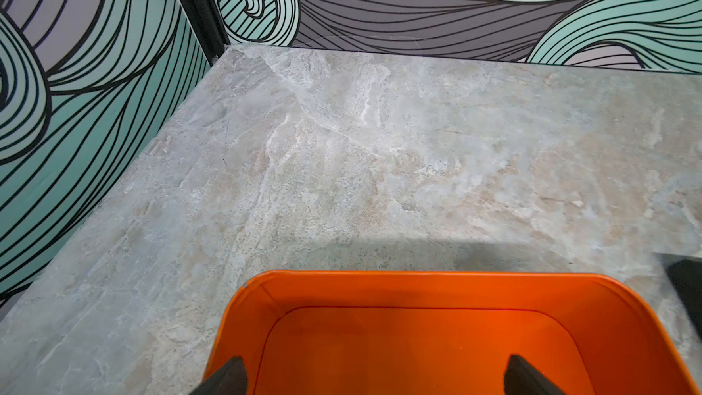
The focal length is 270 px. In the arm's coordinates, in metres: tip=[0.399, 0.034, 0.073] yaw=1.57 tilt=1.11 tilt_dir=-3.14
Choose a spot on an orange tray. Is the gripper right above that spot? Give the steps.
Orange tray: at (376, 354)
Spot straight below the gripper: (374, 390)
Gap right in the image: about 0.001 m
Gap up in the image: about 0.017 m
Image right, in the arm's axes = (cos(yaw), sin(yaw)) = (cos(1.57), sin(1.57)) = (0.001, 1.000)
Image up, in the arm's axes = (-sin(yaw), cos(yaw)) = (-1.000, 0.001)
Move = gap right * image right + gap up * image up = 0.001 * (0.001, 1.000) + 0.017 * (-1.000, 0.001) = (-0.017, 0.001) m
New position = tip + move = (0.399, 0.034) + (-0.017, 0.001) = (0.382, 0.035) m
Length of the move = sqrt((-0.017)^2 + 0.001^2) = 0.017 m
Lined up (within 0.02 m)? 0.017 < 0.02, so yes
